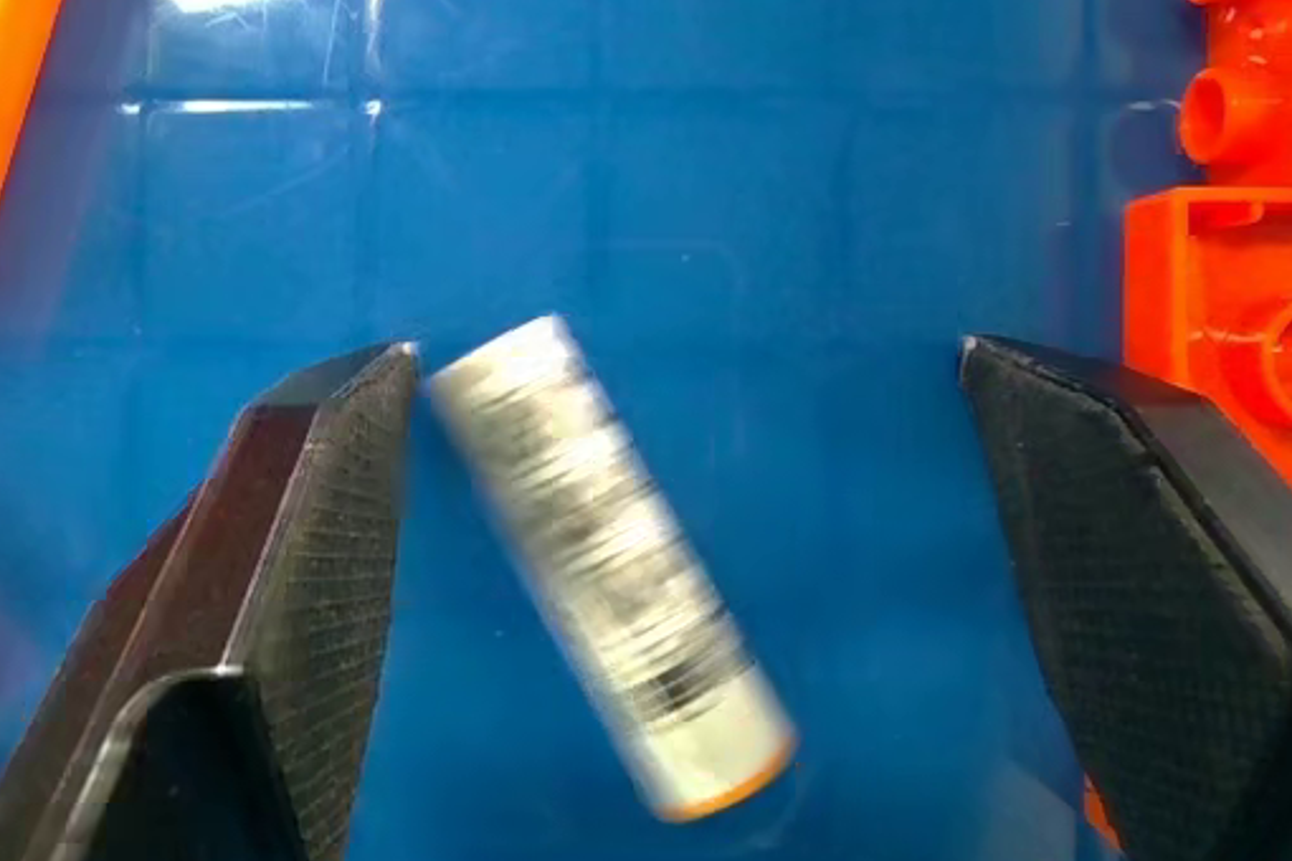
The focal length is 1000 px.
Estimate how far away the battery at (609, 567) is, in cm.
9.6
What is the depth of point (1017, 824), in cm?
10.3
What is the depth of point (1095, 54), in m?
0.11
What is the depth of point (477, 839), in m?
0.10
